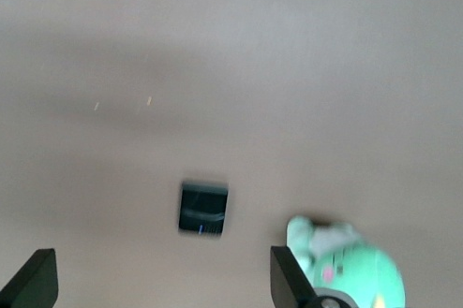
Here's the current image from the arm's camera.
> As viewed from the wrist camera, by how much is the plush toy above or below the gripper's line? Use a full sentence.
Aligning the fingers with the plush toy, as seen in the wrist camera, takes a vertical move of 5.4 inches down.
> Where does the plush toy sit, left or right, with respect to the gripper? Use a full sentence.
To reach the plush toy, the hand has to go right.
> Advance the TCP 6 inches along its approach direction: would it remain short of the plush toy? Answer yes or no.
yes
